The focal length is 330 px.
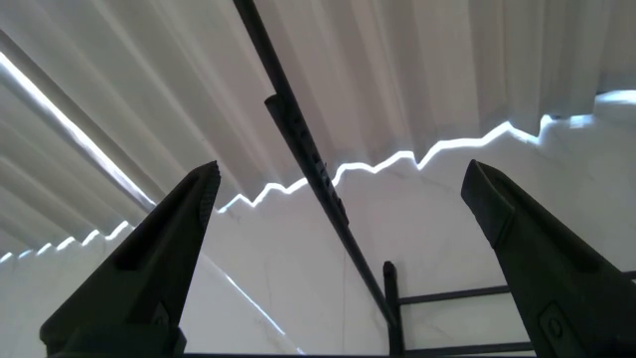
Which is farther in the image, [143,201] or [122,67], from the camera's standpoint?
[143,201]

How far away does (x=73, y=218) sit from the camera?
5.234ft

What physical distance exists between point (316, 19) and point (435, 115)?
0.578m

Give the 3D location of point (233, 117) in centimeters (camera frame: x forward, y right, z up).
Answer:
(123.8, -31.1, 24.3)

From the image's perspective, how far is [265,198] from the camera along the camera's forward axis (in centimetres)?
139.5

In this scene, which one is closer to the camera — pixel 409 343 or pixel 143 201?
pixel 409 343

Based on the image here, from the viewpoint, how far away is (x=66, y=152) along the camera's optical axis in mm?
1315

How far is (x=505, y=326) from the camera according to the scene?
778mm

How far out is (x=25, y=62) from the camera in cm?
105.9

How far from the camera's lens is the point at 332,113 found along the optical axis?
1.239 meters

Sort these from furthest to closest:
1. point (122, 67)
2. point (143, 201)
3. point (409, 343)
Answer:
1. point (143, 201)
2. point (122, 67)
3. point (409, 343)

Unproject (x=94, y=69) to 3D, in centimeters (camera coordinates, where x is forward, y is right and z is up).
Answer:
(107.9, -74.0, 37.9)

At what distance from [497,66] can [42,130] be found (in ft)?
5.592

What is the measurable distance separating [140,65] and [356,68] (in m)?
0.732

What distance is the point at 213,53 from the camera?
3.474 feet

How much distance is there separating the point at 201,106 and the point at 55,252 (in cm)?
125.4

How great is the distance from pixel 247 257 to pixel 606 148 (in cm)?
125.1

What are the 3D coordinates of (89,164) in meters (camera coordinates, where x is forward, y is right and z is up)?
(1.359, -0.951, 0.071)

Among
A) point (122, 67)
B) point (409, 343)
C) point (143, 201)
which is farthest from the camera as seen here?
point (143, 201)

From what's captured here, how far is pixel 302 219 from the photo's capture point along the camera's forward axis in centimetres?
124.4

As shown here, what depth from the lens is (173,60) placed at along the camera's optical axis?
1.074m

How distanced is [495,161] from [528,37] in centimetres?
40.2
